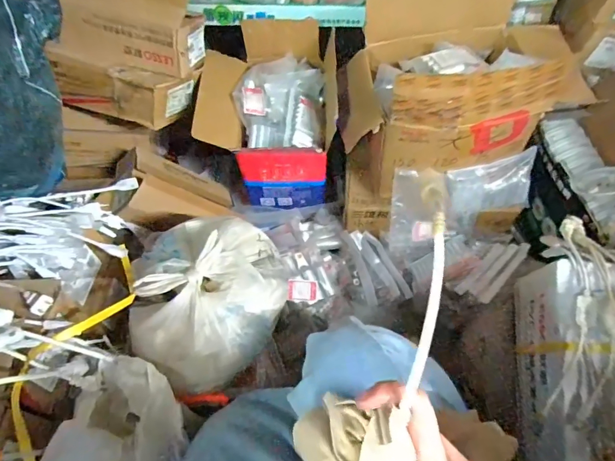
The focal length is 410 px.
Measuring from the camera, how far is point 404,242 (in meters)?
1.00

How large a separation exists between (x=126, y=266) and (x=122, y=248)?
32 mm

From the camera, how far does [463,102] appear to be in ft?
2.35

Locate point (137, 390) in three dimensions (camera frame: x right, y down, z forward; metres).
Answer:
(-0.234, 0.220, 0.561)

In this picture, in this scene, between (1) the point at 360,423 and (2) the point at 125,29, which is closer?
(1) the point at 360,423

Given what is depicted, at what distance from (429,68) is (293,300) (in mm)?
600

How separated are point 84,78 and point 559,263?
39.85 inches

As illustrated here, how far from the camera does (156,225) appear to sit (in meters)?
0.90

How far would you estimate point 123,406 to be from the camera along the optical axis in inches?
22.81

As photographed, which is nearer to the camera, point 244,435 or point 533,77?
point 244,435

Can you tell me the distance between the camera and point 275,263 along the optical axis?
0.70m

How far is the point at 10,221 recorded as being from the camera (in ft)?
2.13

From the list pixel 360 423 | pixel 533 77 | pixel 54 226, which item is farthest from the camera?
pixel 533 77

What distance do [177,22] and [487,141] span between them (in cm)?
69.4

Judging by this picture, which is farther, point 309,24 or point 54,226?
point 309,24

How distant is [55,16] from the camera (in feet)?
2.56

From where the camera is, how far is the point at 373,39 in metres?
0.91

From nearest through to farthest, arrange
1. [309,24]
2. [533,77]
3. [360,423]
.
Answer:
[360,423]
[533,77]
[309,24]

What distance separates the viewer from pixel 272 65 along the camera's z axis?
103.6 cm

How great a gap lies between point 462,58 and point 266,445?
830 millimetres

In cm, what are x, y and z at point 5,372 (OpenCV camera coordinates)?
(-37.0, 17.5, 49.9)

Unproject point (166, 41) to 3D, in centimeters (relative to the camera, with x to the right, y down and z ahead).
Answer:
(-30.0, -40.2, 86.5)

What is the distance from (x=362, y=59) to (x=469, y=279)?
1.803 ft
